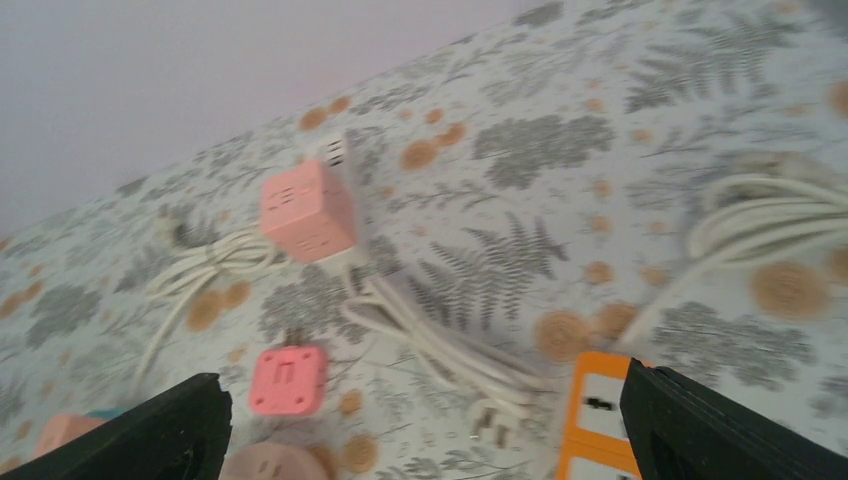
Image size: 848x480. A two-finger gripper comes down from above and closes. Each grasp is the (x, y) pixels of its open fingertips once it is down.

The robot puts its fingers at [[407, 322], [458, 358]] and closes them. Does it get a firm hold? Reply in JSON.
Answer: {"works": false, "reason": "too_narrow"}

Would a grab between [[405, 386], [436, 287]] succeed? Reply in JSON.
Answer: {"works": true}

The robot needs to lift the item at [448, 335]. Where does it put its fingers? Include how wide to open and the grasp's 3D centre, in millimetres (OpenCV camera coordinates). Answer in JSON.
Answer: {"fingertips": [[411, 376], [461, 316]], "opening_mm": 59, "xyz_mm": [9, 78, 329]}

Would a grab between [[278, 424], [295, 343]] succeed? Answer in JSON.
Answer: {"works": true}

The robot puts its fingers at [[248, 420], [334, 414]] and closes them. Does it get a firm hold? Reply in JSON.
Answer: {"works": false, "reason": "slips"}

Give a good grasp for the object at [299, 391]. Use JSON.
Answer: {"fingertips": [[278, 429], [299, 339]]}

